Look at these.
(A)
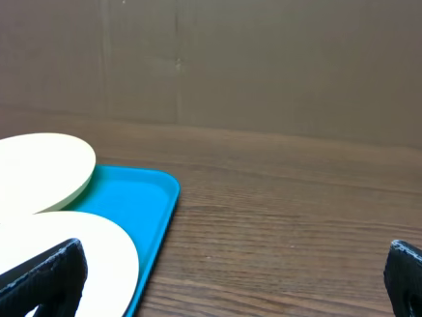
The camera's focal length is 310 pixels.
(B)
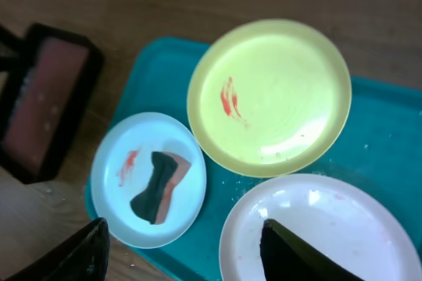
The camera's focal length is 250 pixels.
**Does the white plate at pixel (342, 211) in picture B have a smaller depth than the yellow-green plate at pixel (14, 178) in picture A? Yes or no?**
yes

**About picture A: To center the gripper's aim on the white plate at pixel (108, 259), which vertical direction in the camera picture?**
down

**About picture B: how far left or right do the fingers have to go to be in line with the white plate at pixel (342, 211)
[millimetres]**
right 171

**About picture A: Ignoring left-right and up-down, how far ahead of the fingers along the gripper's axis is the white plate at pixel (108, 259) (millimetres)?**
153

